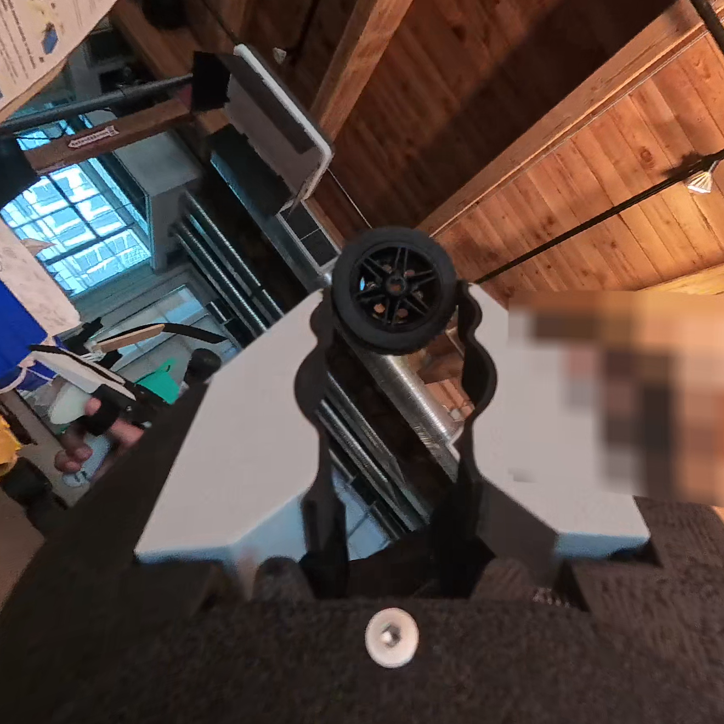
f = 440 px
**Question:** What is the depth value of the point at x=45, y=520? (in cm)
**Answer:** 44.8 cm

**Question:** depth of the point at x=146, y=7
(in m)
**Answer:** 4.369 m

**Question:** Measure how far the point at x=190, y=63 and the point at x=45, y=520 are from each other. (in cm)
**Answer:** 549.7 cm

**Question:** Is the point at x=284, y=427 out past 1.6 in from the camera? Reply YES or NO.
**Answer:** YES

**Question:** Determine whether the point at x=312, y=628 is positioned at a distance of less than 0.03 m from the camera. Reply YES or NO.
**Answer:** NO

